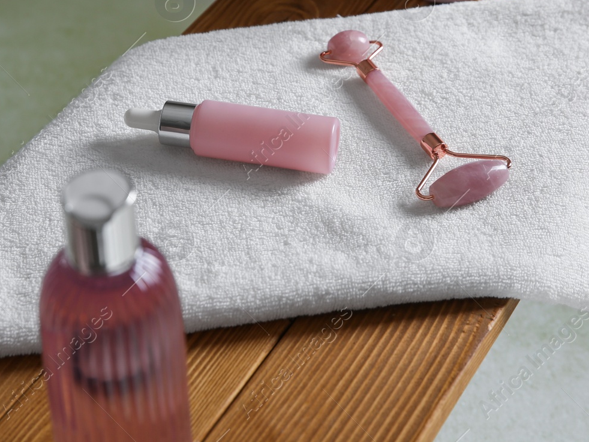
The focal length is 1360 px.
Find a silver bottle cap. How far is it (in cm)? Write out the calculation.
Position in the image: (101, 222)
Endpoints: (96, 170), (103, 274)
Span in pixels = √((103 − 96)² + (274 − 170)²) = 104 px
Physical span ≈ 4.4 cm
Distance = focal length × physical span / span in pixels = 1360 × 4.4 / 104 = 57.5 cm
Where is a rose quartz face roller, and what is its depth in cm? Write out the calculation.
Position in the image: (419, 128)
Endpoints: (334, 36), (482, 197)
Span in pixels = √((482 − 334)² + (197 − 36)²) = 219 px
Physical span ≈ 12.3 cm
Distance = focal length × physical span / span in pixels = 1360 × 12.3 / 219 = 76.4 cm
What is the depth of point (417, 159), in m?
0.772
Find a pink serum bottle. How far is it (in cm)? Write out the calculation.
Position in the image: (245, 134)
Endpoints: (125, 117), (336, 146)
Span in pixels = √((336 − 125)² + (146 − 117)²) = 213 px
Physical span ≈ 11.8 cm
Distance = focal length × physical span / span in pixels = 1360 × 11.8 / 213 = 75.3 cm
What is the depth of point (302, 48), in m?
0.842
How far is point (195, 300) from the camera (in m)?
0.704
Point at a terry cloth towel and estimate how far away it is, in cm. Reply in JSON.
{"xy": [360, 214], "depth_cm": 74.1}
